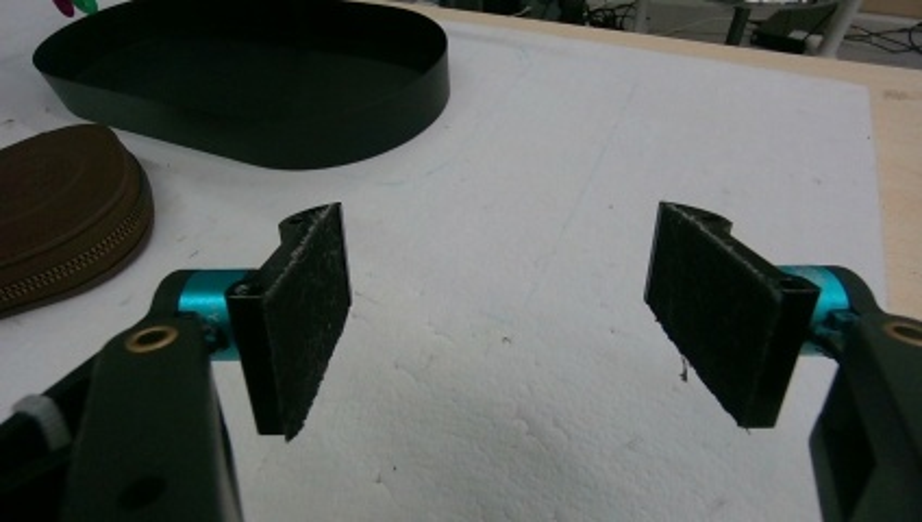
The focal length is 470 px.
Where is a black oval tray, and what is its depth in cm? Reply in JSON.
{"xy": [283, 85], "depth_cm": 32.2}
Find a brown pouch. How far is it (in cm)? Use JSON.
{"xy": [75, 190], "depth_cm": 20.8}
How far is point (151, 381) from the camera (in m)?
0.062
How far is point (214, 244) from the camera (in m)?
0.218
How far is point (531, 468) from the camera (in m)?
0.141
